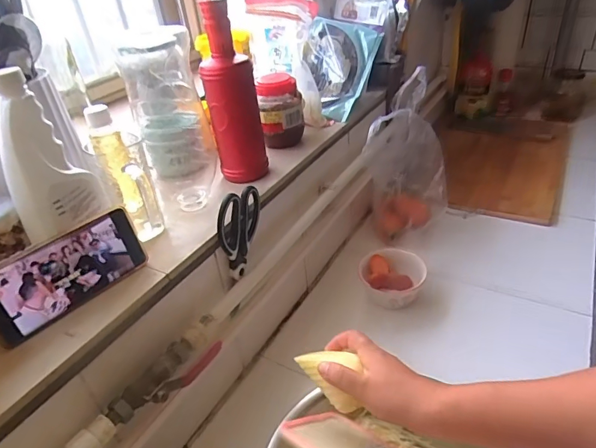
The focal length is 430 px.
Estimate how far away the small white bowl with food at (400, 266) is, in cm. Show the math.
Endpoints: (358, 274), (427, 274)
Actual size ~ 11.9 cm
Size in the image = 427 - 358 = 69 px
Depth = focal length * actual size / size in the image = 430 * 11.9 / 69 = 74.2 cm
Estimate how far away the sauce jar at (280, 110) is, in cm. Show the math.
Endpoints: (275, 72), (287, 147)
Actual size ~ 12.9 cm
Size in the image = sqrt((287 - 275)**2 + (147 - 72)**2) = 76 px
Depth = focal length * actual size / size in the image = 430 * 12.9 / 76 = 73.0 cm
